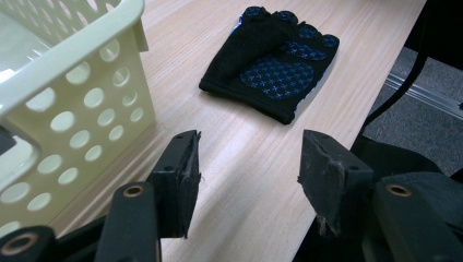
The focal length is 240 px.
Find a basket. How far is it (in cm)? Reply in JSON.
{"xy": [78, 111], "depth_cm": 9.6}
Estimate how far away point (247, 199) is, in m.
0.135
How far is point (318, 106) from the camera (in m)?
0.174
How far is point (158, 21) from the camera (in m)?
0.213
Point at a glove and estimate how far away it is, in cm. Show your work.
Pixel: (272, 60)
Endpoints: (228, 40), (313, 87)
Apparent span = √((313 − 228)² + (87 − 40)²) = 97 px
True span ≈ 7.4 cm
Depth = focal length × true span ÷ apparent span = 240 × 7.4 ÷ 97 = 18.3 cm
